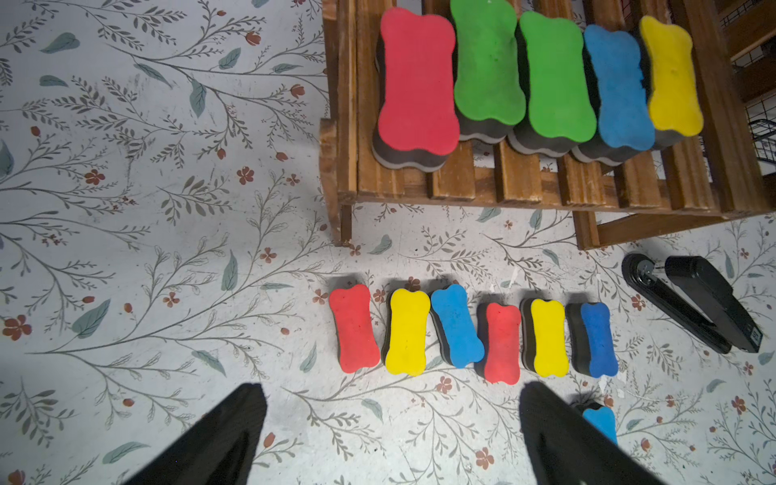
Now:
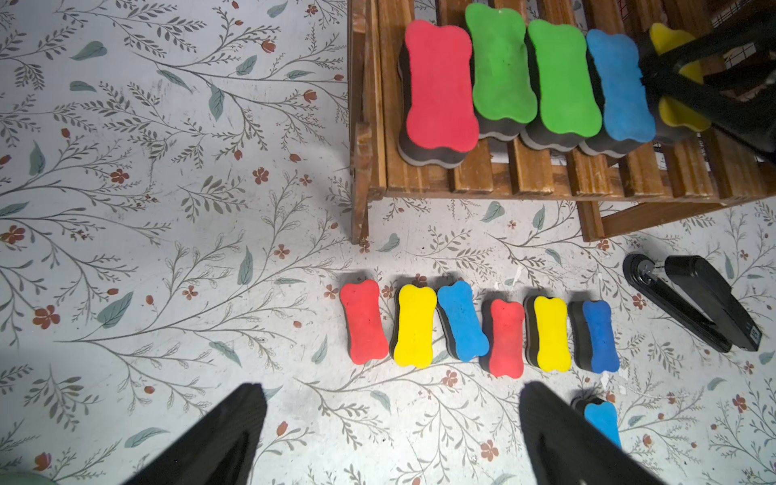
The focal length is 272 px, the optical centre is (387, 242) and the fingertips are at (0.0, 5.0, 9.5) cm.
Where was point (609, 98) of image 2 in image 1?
[605, 101]
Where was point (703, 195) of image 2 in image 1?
[703, 208]
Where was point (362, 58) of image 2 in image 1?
[336, 48]
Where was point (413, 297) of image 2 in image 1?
[405, 301]
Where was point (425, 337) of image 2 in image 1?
[418, 343]
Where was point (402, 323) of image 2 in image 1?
[394, 329]
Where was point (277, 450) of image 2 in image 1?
[264, 462]
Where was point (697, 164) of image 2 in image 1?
[698, 174]
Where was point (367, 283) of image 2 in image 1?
[357, 288]
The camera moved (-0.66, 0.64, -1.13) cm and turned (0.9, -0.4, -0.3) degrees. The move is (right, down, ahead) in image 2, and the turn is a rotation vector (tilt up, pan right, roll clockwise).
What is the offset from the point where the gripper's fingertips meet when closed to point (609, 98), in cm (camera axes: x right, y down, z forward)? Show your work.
Same point in image 1: (605, 101)
Lens distortion: small
Corrected for the turn = (605, 101) rotated by (-0.9, 0.4, 0.3) degrees = (607, 107)
Disparity in y = 107 - 98 = 9 px, too small to triangulate
Depth ≈ 15.9 cm
Right of the camera ≈ 13.0 cm
Down from the camera ≈ -7.9 cm
From the fingertips = (right, down, depth) - fingertips = (13.0, -7.9, 15.9) - (0.0, 5.0, 9.5) = (13.0, -12.9, 6.4) cm
Between the fingers? no
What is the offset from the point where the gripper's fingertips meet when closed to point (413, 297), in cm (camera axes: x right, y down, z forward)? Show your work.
Same point in image 1: (405, 301)
Lens distortion: small
Corrected for the turn = (405, 301) rotated by (-0.9, 0.4, 0.3) degrees = (407, 306)
Disparity in y = 306 - 297 = 9 px, too small to triangulate
Depth ≈ 26.6 cm
Right of the camera ≈ 2.5 cm
Down from the camera ≈ 5.0 cm
From the fingertips = (right, down, depth) - fingertips = (2.5, 5.0, 26.6) - (0.0, 5.0, 9.5) = (2.5, 0.0, 17.1) cm
Between the fingers? no
